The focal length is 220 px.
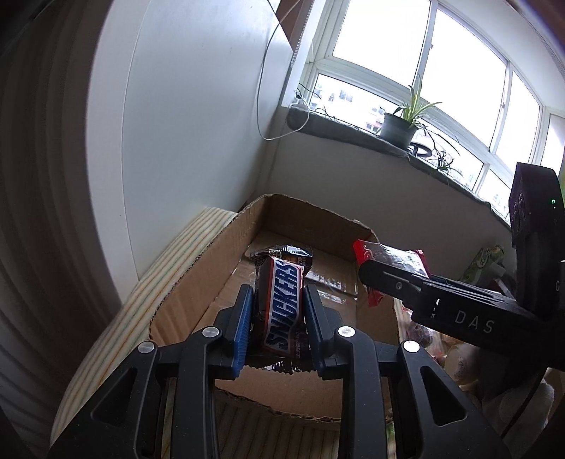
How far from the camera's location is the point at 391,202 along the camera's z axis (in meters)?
0.705

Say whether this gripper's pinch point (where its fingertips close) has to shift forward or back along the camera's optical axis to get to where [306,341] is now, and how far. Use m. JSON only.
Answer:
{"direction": "back", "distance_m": 0.036}

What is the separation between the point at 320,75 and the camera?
112.2 centimetres

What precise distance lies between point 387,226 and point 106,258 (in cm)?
83.3

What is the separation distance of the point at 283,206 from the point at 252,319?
0.227 meters

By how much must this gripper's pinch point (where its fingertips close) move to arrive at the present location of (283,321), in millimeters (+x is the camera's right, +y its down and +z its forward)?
(3, 7, -31)

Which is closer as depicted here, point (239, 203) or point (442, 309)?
point (442, 309)

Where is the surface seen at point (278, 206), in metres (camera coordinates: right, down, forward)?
(0.001, -0.041, 0.313)

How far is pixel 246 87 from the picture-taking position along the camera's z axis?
321 mm

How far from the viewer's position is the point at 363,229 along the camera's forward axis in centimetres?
29.4

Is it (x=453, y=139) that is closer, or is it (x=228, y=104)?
(x=228, y=104)

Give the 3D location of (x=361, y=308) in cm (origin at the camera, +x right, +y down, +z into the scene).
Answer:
(9.8, 8.7, 23.2)

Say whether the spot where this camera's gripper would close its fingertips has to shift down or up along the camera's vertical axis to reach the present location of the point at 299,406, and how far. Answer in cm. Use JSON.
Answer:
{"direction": "down", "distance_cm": 10.1}

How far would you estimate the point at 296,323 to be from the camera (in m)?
0.100

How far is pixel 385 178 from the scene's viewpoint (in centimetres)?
67.0

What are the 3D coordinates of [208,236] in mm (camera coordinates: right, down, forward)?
(-99, 3, 297)

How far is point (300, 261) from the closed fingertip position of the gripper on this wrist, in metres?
0.027

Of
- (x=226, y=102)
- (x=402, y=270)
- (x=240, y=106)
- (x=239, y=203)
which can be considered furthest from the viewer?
(x=239, y=203)

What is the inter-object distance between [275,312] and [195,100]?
23.1 centimetres

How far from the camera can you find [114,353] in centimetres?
12.4

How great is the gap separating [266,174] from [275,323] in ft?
2.304

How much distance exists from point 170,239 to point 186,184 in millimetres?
77

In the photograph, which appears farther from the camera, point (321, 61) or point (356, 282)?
point (321, 61)

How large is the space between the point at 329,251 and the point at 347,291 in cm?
7.7

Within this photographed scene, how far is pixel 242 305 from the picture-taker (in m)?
0.098

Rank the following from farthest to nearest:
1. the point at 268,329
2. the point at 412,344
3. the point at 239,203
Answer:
the point at 239,203 → the point at 268,329 → the point at 412,344

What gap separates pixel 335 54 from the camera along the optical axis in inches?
40.46
